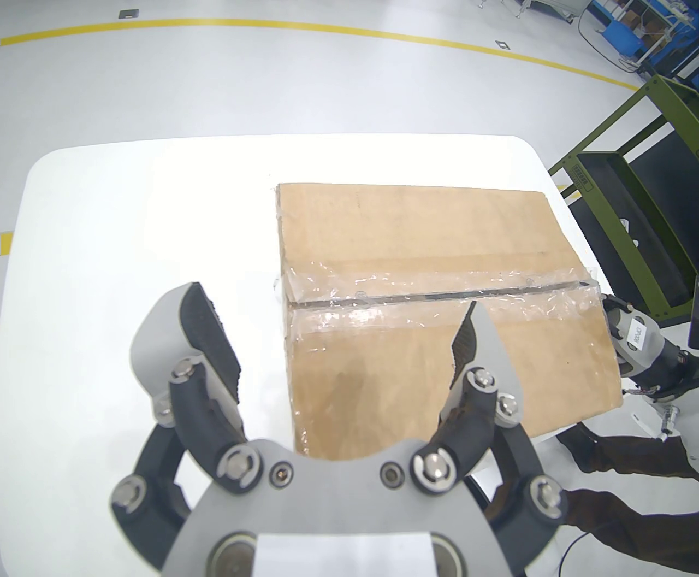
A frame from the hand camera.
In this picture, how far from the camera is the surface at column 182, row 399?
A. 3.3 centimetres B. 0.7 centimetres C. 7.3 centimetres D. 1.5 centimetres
C
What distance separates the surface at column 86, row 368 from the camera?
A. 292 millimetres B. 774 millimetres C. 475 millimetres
A
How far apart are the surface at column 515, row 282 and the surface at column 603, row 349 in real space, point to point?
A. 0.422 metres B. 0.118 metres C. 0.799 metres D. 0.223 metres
B
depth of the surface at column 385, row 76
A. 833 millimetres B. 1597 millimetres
B
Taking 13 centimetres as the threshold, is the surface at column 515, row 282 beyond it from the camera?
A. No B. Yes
B
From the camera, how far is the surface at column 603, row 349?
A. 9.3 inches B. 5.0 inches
A
